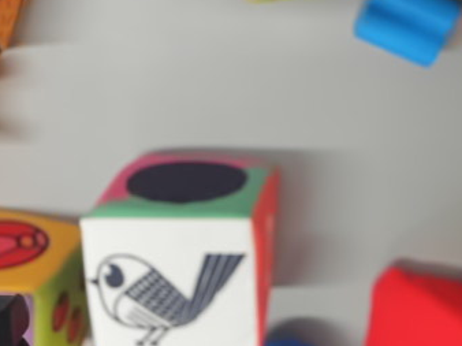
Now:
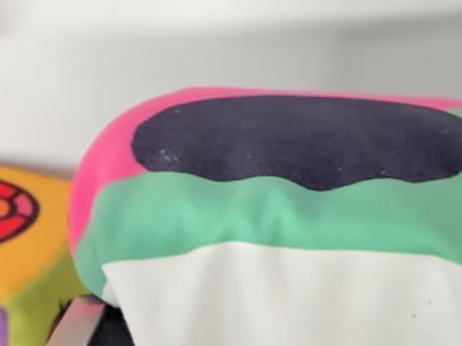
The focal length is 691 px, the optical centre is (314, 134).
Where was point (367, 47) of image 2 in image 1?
[233, 150]
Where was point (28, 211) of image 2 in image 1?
[43, 242]
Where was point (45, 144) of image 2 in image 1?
[52, 202]
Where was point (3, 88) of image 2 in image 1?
[29, 171]
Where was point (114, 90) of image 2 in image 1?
[91, 172]
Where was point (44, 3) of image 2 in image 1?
[52, 125]
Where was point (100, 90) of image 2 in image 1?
[83, 172]
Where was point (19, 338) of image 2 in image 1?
[38, 310]
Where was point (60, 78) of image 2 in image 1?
[61, 166]
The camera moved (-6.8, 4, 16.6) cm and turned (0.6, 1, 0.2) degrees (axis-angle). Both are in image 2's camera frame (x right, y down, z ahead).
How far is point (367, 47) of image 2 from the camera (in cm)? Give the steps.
In image 1: (233, 150)
Lens distortion: small
With the camera's turn undone = (233, 150) rotated by (-0.6, -1, -0.2) degrees = (221, 158)
Disparity in x = 221 - 367 = -146 px
Pixels from centre = 221 - 314 = -93 px
Depth = (focal length * move right - pixels from centre * move ahead) / disparity = (691 * (-6.8) - (-93) * 16.6) / (-146) = (-4698.8 - (-1543.8)) / (-146) = -3155 / (-146) = 21.6 cm
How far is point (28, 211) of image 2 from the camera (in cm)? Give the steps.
In image 1: (43, 242)
Lens distortion: small
With the camera's turn undone = (43, 242) rotated by (-0.6, -1, -0.2) degrees = (29, 251)
Disparity in y = 251 - 211 = 40 px
Pixels from centre = 251 - 134 = 117 px
Depth = (focal length * move down - pixels from centre * move ahead) / disparity = (691 * 4 - 117 * 16.6) / 40 = (2764 - 1942.2) / 40 = 821.8 / 40 = 20.5 cm
